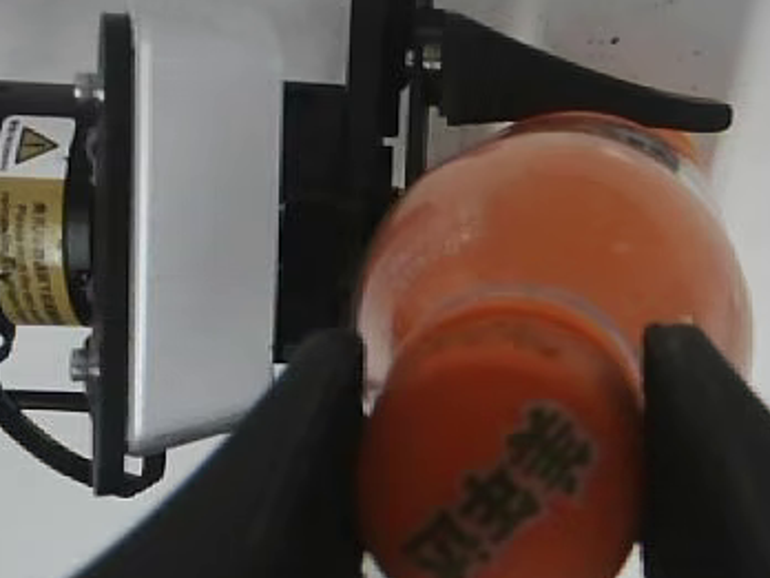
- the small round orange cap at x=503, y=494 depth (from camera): 10.3 centimetres
